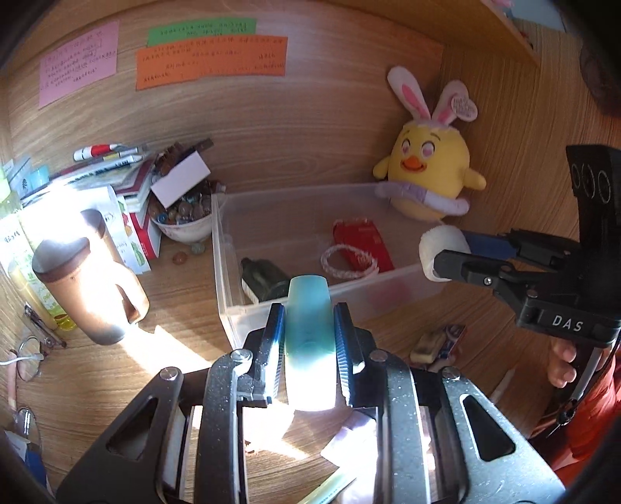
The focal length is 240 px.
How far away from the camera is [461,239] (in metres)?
0.146

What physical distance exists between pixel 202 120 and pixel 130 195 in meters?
0.147

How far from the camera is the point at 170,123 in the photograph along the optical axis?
9.89 inches

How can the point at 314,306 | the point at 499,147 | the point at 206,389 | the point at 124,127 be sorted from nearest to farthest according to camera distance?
the point at 206,389 < the point at 314,306 < the point at 124,127 < the point at 499,147

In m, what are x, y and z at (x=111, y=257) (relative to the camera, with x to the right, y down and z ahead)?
(-0.174, 0.005, 0.156)

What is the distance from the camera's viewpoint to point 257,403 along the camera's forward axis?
2.65 inches

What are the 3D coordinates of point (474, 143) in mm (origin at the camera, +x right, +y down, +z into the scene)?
(299, -198, 329)

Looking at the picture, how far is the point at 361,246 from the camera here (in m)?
0.293

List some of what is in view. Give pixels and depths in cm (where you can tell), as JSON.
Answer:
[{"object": "wooden bench", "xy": [117, 372]}, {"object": "clear plastic bin", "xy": [248, 306]}, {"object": "pale blue-green bar", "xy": [311, 341], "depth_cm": 10.4}, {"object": "white braided ring", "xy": [349, 262]}]

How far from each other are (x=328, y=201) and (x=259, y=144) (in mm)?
140

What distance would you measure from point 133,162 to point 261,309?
0.203 m

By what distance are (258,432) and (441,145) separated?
42.2cm

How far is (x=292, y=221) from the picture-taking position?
30.8 centimetres

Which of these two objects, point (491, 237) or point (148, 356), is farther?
point (148, 356)

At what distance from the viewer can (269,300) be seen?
0.619ft

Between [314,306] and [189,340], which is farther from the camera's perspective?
[189,340]

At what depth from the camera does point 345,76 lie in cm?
30.2

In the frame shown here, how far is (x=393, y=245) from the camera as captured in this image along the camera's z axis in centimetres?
33.6
